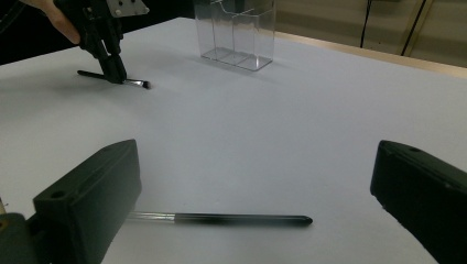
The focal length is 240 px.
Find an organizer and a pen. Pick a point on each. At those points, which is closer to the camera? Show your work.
Organizer: pixel (236, 22), depth ≈ 35.7 cm
Pen: pixel (177, 217), depth ≈ 18.7 cm
Comparison: 18.7 < 35.7
Closer to the camera: pen
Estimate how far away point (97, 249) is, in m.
0.06
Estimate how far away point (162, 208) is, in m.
0.20
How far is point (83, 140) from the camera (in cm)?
27.0
